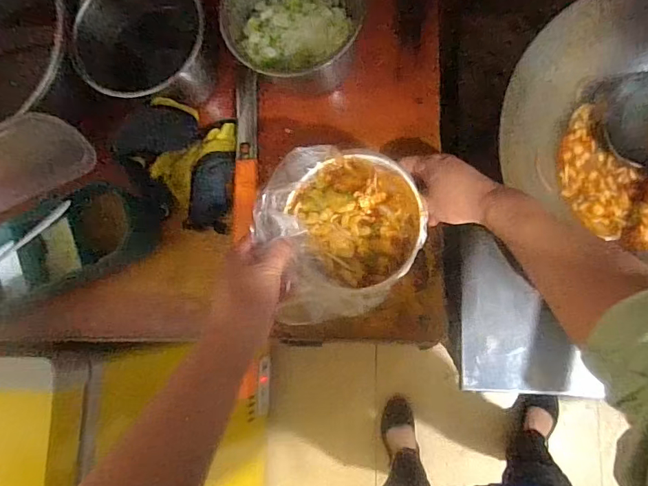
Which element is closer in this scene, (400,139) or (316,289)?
(316,289)

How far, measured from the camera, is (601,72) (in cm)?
54.2

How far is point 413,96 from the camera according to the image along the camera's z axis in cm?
54.9

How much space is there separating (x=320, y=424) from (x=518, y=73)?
3.570 feet

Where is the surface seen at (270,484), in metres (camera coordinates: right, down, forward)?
(-0.150, 0.699, 1.345)

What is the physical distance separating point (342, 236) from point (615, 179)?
0.38 m

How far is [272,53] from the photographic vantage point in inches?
21.34

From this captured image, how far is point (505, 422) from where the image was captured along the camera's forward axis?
1.21 m

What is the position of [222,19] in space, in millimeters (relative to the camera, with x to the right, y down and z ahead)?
(-108, -241, 504)

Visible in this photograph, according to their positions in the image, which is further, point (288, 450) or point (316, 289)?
point (288, 450)

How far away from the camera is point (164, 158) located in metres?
0.55

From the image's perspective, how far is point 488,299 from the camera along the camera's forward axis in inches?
23.80

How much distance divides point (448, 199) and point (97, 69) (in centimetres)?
41.8

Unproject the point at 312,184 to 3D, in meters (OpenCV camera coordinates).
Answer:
(-0.010, -0.057, 0.449)

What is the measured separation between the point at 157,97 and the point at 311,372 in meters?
0.93

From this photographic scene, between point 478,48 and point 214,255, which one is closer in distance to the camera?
point 214,255

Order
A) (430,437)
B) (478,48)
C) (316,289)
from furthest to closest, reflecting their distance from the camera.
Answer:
(430,437), (478,48), (316,289)

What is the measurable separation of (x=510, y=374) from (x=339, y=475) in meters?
0.90

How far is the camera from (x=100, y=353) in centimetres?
58.1

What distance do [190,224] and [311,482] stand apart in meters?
1.06

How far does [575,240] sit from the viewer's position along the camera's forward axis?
1.157ft

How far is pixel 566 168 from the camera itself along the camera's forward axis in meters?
0.56

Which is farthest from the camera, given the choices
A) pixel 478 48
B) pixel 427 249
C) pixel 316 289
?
pixel 478 48
